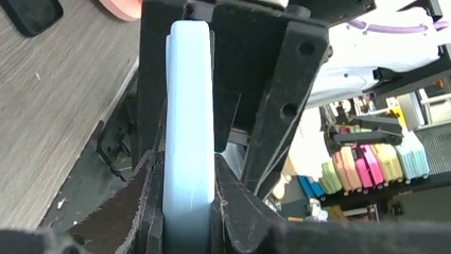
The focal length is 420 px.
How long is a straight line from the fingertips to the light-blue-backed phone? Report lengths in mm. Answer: 49
